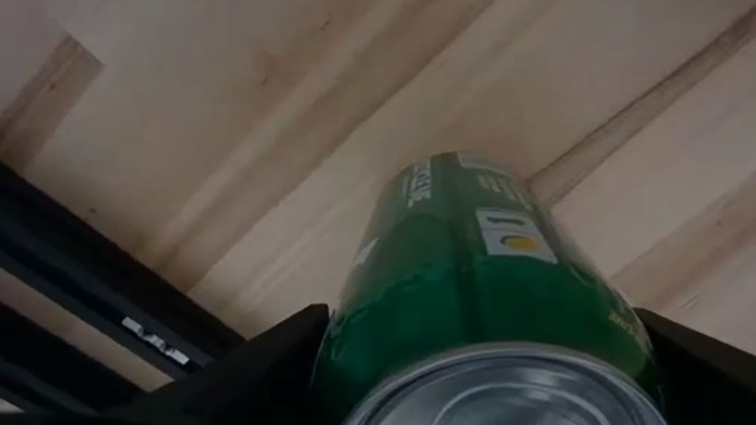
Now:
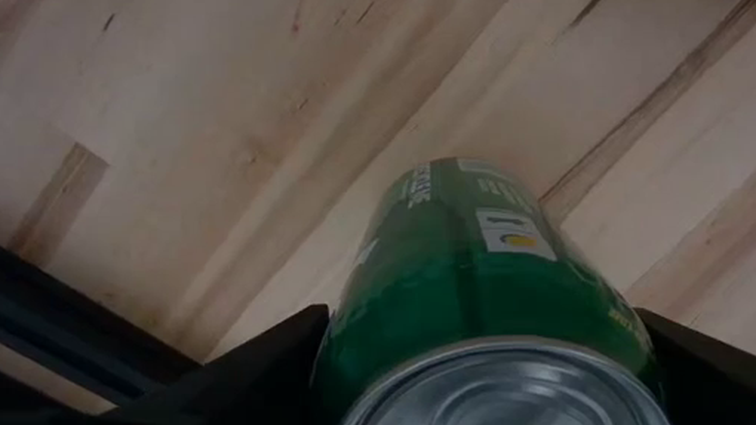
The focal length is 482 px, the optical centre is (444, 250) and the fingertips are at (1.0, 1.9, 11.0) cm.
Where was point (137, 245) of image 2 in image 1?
[127, 158]
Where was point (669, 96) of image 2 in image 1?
[704, 67]
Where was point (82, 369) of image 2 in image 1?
[59, 285]
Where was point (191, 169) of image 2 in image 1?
[196, 81]
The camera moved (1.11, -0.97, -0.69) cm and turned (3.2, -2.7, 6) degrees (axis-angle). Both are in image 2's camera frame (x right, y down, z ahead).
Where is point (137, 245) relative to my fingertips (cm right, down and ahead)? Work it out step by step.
Match in image 1: (127, 158)
Lens distortion: small
Without the rotation = (127, 158) rotated by (-3.2, 2.7, -6) degrees = (154, 219)
Shift in y = 219 - 245 = -26 px
Pixels from centre = 219 - 250 = -31 px
Depth = (focal length * move down - pixels from centre * move ahead) / shift = (482 * (-0.97) - (-31) * (-0.69)) / (-26) = (-467.54 - 21.39) / (-26) = -488.93 / (-26) = 18.8 cm
Right of the camera = (x - centre x) * depth / focal length = (137 - 444) * 18.8 / 482 = -12.0 cm
Down from the camera = (y - centre y) * depth / focal length = (245 - 250) * 18.8 / 482 = -0.2 cm
From the fingertips = (right, down, depth) - fingertips = (-12.0, -0.2, 18.8) - (1.0, 1.9, 11.0) = (-13.0, -2.1, 7.8) cm
Between the fingers? no
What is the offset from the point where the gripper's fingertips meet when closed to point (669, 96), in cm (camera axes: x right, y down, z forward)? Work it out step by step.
Match in image 1: (704, 67)
Lens distortion: small
Without the rotation = (704, 67) rotated by (-3.2, 2.7, -6) degrees = (709, 66)
Shift in x = 709 - 669 = 40 px
Pixels from centre = 709 - 444 = 265 px
Depth = (focal length * move right - pixels from centre * move ahead) / shift = (482 * 1.11 - 265 * (-0.69)) / 40 = (535.02 - (-182.85)) / 40 = 717.87 / 40 = 17.9 cm
Right of the camera = (x - centre x) * depth / focal length = (669 - 444) * 17.9 / 482 = 8.4 cm
Down from the camera = (y - centre y) * depth / focal length = (96 - 250) * 17.9 / 482 = -5.7 cm
From the fingertips = (right, down, depth) - fingertips = (8.4, -5.7, 17.9) - (1.0, 1.9, 11.0) = (7.4, -7.6, 6.9) cm
Between the fingers? no
